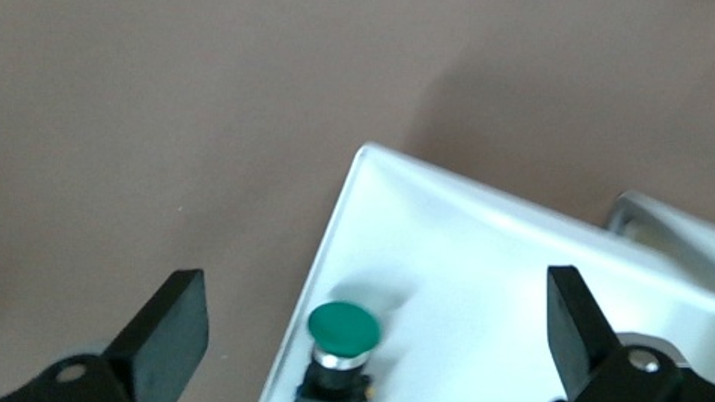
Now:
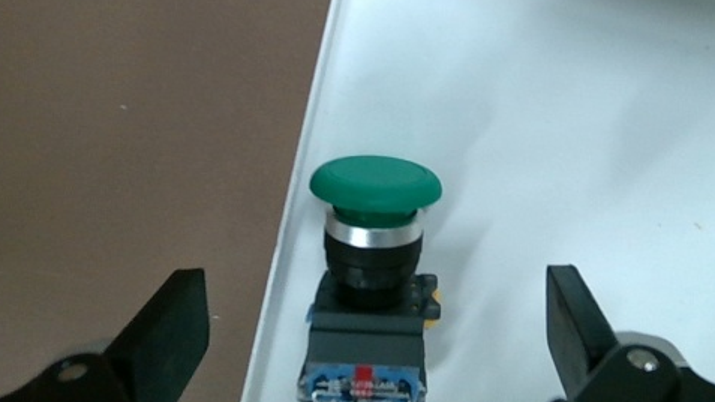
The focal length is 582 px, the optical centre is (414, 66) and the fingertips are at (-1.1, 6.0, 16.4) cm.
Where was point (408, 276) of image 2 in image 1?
[355, 382]
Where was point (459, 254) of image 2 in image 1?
[389, 364]
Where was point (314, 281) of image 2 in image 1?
[300, 370]
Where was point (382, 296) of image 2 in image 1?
[339, 392]
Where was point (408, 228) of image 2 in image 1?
[359, 357]
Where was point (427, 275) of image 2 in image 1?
[367, 376]
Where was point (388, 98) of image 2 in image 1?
[360, 272]
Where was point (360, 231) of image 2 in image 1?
[332, 357]
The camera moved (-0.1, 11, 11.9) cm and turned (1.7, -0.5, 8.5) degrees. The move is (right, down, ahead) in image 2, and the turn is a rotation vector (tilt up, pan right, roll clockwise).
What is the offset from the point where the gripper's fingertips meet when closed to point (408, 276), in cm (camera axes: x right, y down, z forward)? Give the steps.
Same point in image 1: (355, 382)
Lens distortion: small
Corrected for the turn = (355, 382) rotated by (-1.7, 0.5, -8.5) degrees = (409, 410)
Parallax in y = 410 - 276 = 134 px
Pixels from centre = 410 - 66 = 344 px
Depth = (focal length * move down - pixels from centre * move ahead) / parallax = (582 * 11 - 344 * 11.9) / 134 = (6402 - 4093.6) / 134 = 2308.4 / 134 = 17.2 cm
Right of the camera = (x - centre x) * depth / focal length = (408 - 414) * 17.2 / 582 = -0.2 cm
Down from the camera = (y - centre y) * depth / focal length = (276 - 66) * 17.2 / 582 = 6.2 cm
Offset = (right, down, depth) - fingertips = (-0.2, 6.2, 17.2) - (-1.1, 6.0, 16.4) = (0.9, 0.2, 0.8) cm
Between the fingers? maybe
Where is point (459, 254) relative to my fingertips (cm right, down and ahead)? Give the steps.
Same point in image 1: (389, 364)
Lens distortion: small
Corrected for the turn = (389, 364) rotated by (-1.7, 0.5, -8.5) degrees = (440, 386)
Parallax in y = 386 - 254 = 132 px
Pixels from centre = 386 - 66 = 320 px
Depth = (focal length * move down - pixels from centre * move ahead) / parallax = (582 * 11 - 320 * 11.9) / 132 = (6402 - 3808) / 132 = 2594 / 132 = 19.7 cm
Right of the camera = (x - centre x) * depth / focal length = (459 - 414) * 19.7 / 582 = 1.5 cm
Down from the camera = (y - centre y) * depth / focal length = (254 - 66) * 19.7 / 582 = 6.4 cm
Offset = (right, down, depth) - fingertips = (1.5, 6.4, 19.7) - (-1.1, 6.0, 16.4) = (2.6, 0.4, 3.3) cm
Between the fingers? no
